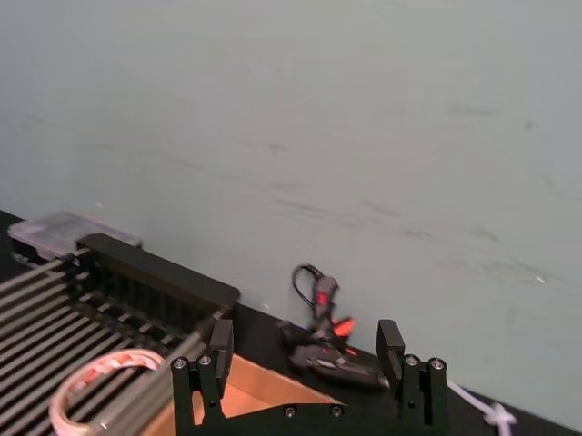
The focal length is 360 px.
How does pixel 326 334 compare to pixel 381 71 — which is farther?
pixel 326 334

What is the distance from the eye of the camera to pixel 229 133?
40.4 centimetres

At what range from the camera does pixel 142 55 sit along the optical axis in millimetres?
422

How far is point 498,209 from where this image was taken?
31.1 centimetres

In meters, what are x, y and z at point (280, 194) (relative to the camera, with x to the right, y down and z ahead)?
(-0.014, -0.032, 0.401)

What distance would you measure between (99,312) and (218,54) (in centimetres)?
32.0

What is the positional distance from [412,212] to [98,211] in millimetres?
460

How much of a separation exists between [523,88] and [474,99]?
1.36 inches

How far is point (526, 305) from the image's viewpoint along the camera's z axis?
12.97 inches

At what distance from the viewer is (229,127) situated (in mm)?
401

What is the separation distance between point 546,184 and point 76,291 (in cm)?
49.5

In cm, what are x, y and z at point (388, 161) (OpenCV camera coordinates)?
(9.0, -5.9, 33.8)

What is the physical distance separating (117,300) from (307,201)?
256 millimetres

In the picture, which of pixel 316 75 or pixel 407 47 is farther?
pixel 316 75

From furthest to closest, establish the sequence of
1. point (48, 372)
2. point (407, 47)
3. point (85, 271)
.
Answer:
point (85, 271), point (48, 372), point (407, 47)

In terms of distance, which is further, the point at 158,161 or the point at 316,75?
the point at 158,161

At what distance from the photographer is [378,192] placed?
0.35 meters

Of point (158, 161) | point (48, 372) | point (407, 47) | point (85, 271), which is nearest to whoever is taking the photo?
point (407, 47)

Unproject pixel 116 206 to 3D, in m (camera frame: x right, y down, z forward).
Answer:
(-0.260, -0.025, 0.526)

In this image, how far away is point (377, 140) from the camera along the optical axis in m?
0.34

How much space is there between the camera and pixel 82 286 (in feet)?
1.40

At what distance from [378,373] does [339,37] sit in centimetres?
33.0

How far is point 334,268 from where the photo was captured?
1.319ft
